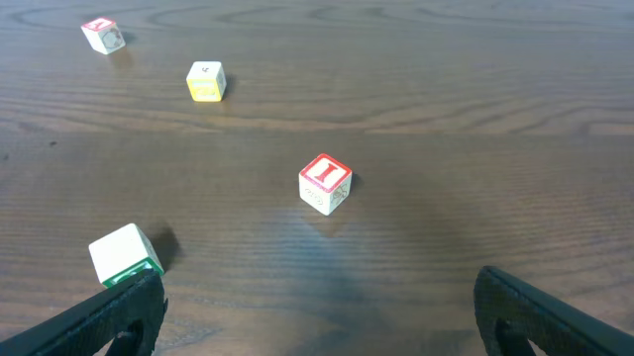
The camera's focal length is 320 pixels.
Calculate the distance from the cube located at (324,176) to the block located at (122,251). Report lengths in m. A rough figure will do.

0.14 meters

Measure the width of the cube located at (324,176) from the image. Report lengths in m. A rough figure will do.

0.04 meters

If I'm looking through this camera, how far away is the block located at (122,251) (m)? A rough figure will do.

0.20 meters

